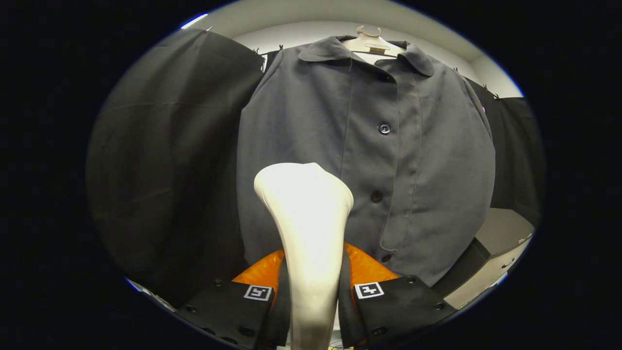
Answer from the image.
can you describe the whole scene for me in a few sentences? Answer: a dark grey button-up garment with a collar hangs on a light-colored hanger, with black curtains behind it. in front of it, a black and orange gripper with square black-and-white markers holds a smooth white object. the view is round and dark around the edges, like a fisheye lens.
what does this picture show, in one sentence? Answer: a robot-style gripper holding a white object up in front of a dark collared garment on a hanger.
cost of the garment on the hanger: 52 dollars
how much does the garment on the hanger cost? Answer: it costs 52 dollars.
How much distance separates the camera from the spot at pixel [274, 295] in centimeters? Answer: The depth is 6.0 cm.
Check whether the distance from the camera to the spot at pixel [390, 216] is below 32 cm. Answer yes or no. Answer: yes
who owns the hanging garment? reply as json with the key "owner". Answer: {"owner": "can't tell from the photo"}
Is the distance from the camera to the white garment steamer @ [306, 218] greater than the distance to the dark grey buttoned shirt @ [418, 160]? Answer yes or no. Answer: no
